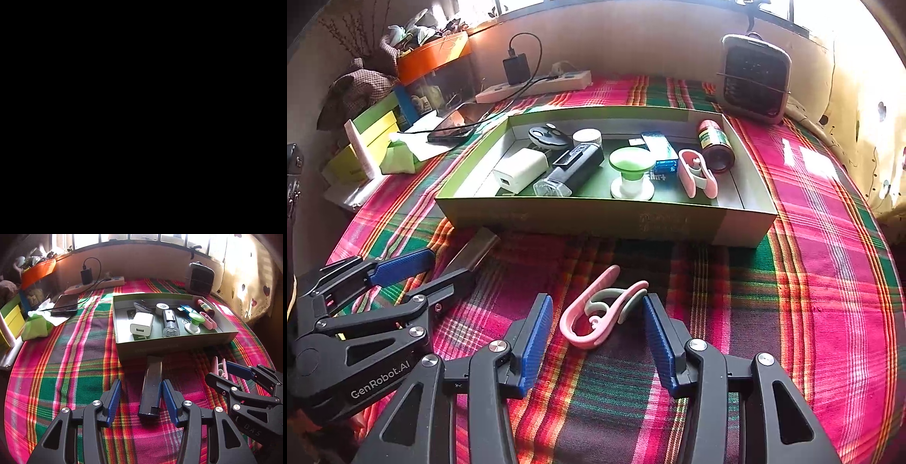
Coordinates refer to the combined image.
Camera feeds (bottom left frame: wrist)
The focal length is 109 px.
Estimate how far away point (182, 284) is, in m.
0.437
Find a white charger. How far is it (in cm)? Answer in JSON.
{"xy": [141, 324], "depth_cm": 16.3}
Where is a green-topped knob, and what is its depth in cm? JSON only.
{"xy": [195, 321], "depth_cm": 17.4}
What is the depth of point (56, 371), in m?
0.132
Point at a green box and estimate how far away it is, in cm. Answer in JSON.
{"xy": [176, 347], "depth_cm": 14.8}
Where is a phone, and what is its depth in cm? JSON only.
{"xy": [65, 305], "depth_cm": 22.4}
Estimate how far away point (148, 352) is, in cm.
14.1
